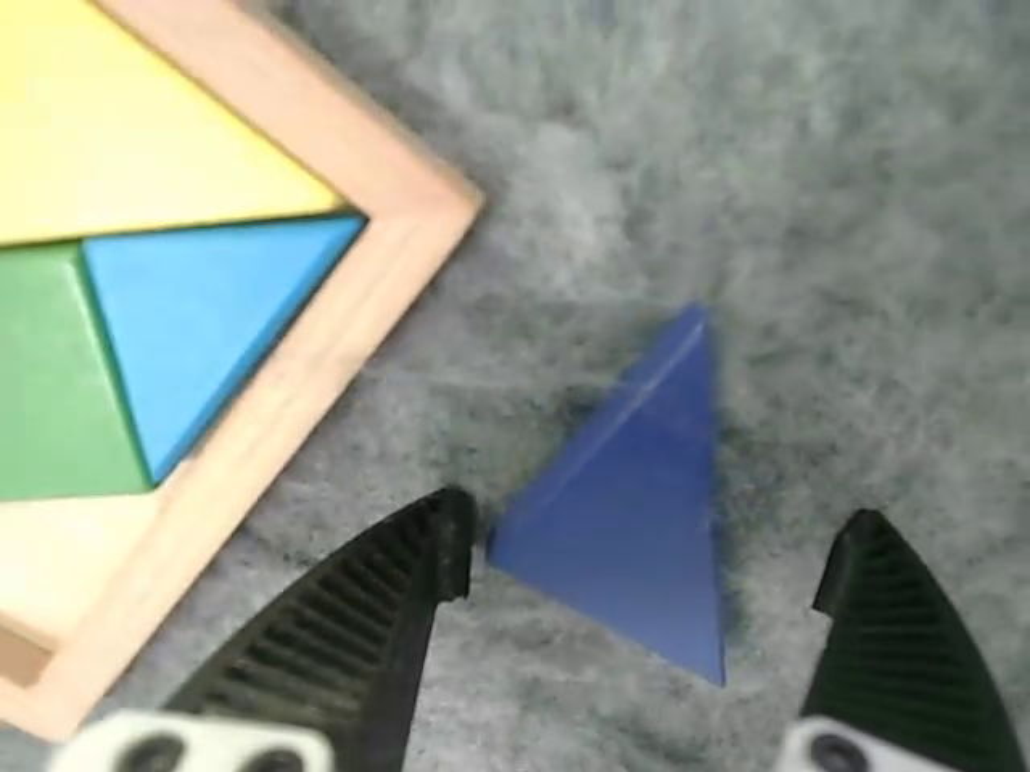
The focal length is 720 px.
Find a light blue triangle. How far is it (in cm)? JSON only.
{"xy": [198, 301], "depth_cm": 9.9}
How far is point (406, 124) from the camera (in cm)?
9.5
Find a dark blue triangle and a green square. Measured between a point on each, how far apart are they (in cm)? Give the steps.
Dark blue triangle: at (609, 531), depth ≈ 11.9 cm
Green square: at (70, 443), depth ≈ 10.6 cm
Gap across the image ≈ 8.1 cm
Depth gap = 11.9 - 10.6 = 1.3 cm
Total distance = √(gap across the image² + depth gap²) = √(8.1² + 1.3²) = 8.2 cm
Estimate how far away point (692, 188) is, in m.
0.098
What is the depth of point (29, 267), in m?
0.096
